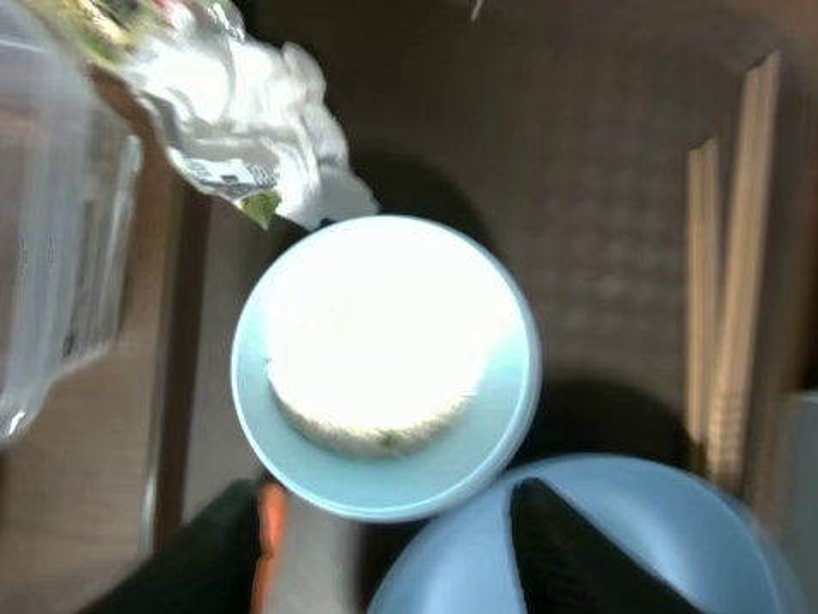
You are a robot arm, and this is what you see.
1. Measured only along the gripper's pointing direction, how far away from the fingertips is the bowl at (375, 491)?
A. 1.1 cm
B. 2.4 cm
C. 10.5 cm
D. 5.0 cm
C
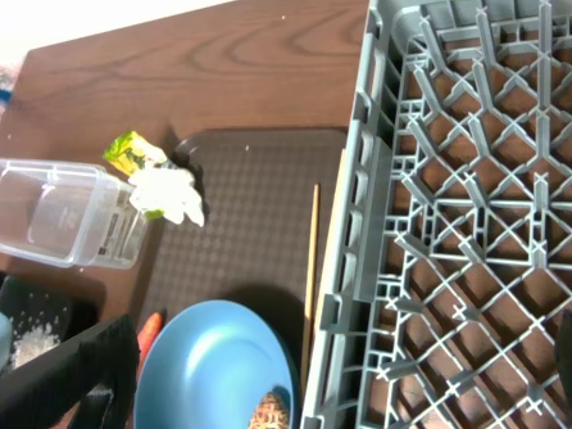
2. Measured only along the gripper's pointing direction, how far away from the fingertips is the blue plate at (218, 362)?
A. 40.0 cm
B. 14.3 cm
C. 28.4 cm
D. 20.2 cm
C
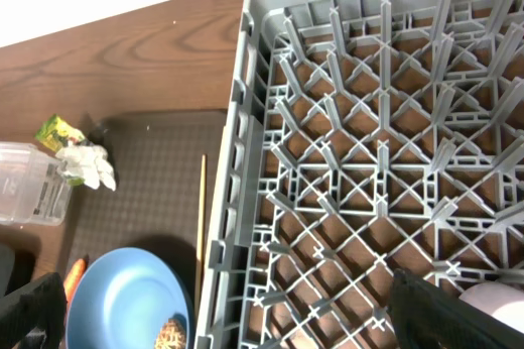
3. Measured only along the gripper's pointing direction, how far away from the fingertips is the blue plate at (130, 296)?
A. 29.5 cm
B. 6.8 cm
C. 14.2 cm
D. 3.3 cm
A
